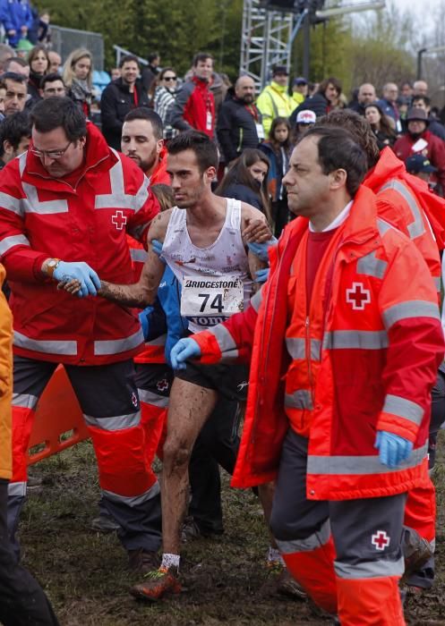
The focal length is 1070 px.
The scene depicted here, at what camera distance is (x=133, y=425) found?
525 cm

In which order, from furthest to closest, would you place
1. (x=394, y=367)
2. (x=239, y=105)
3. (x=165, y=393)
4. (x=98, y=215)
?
1. (x=239, y=105)
2. (x=165, y=393)
3. (x=98, y=215)
4. (x=394, y=367)

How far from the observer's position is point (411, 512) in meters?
4.68

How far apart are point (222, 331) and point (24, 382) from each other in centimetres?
122

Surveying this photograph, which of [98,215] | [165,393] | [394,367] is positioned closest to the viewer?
[394,367]

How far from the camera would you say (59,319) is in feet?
16.6

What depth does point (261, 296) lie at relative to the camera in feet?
13.8

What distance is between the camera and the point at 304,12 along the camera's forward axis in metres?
27.0

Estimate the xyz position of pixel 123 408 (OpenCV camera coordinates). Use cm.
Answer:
(-49, 47, 521)

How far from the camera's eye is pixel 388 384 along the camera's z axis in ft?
11.8

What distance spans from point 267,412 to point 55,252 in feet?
4.91

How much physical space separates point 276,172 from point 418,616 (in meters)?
8.87

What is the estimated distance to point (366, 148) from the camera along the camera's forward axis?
15.6 feet

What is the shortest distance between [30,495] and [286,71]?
411 inches

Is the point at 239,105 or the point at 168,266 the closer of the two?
the point at 168,266

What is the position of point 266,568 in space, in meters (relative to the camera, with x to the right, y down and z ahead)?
(0.22, 1.28, 5.34)

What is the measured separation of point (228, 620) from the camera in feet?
15.5

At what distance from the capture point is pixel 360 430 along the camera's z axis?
370 centimetres

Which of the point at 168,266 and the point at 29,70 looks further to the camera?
the point at 29,70

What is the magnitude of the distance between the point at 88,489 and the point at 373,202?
3504 millimetres

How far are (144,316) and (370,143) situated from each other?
5.57 feet

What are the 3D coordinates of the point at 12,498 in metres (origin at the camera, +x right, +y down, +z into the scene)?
(-0.95, 0.84, 4.82)

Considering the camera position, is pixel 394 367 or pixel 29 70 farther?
pixel 29 70
